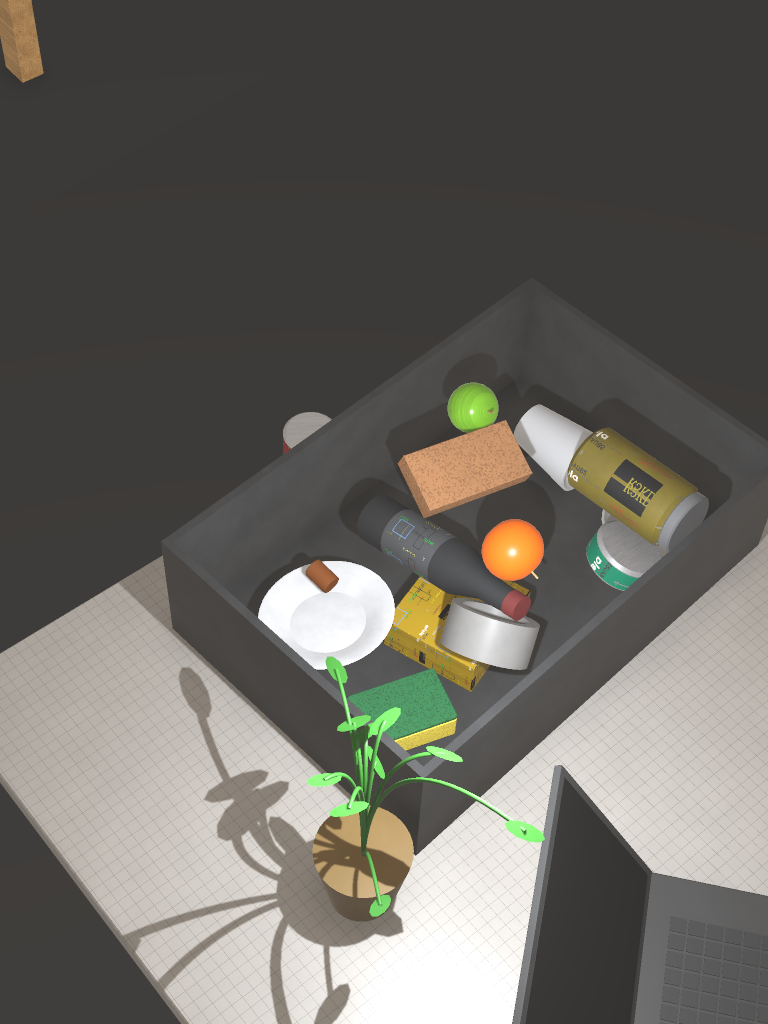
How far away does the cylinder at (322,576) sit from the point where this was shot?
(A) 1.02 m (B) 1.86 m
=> (B)
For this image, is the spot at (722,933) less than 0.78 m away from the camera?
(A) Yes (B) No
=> (B)
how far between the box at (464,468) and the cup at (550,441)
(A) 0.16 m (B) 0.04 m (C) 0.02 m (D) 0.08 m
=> (A)
